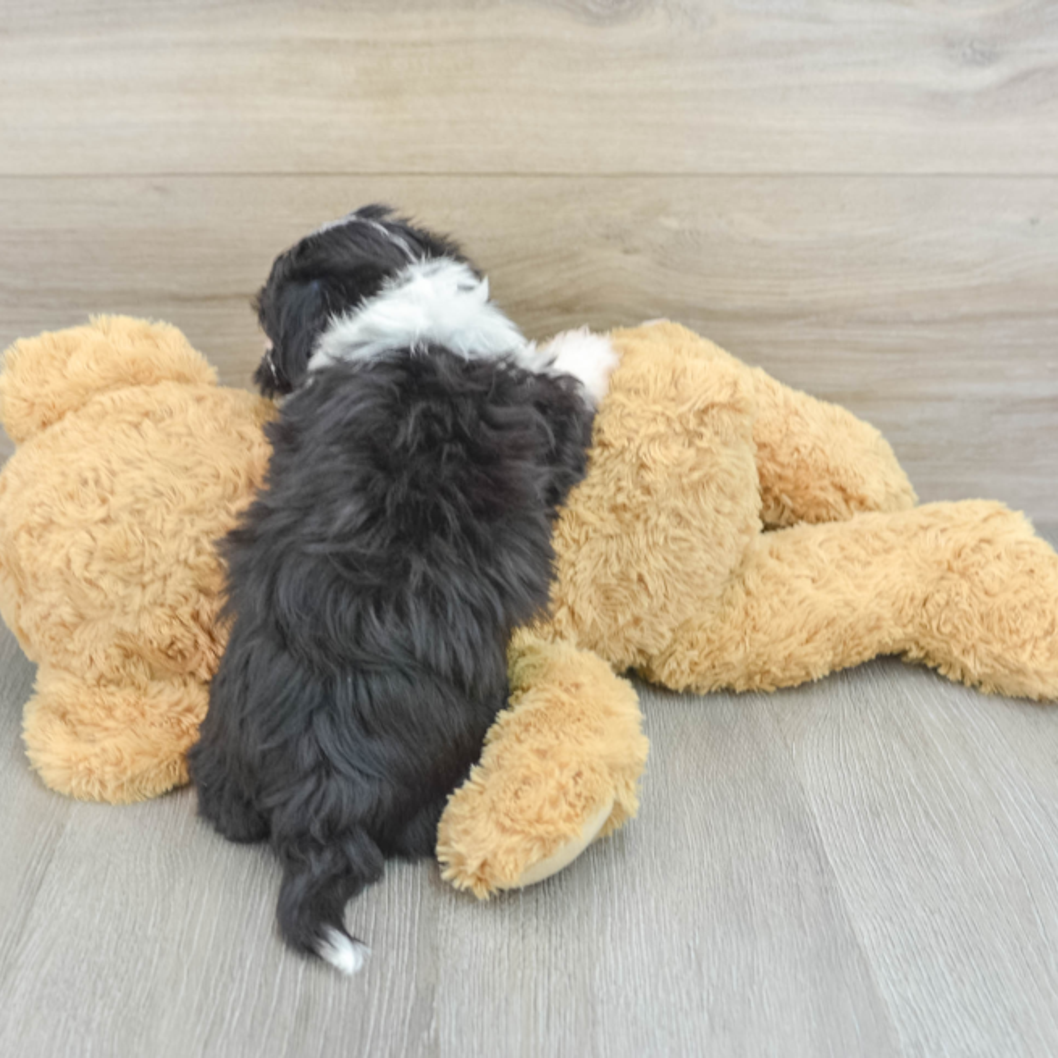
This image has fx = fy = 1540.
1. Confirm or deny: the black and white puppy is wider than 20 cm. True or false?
False
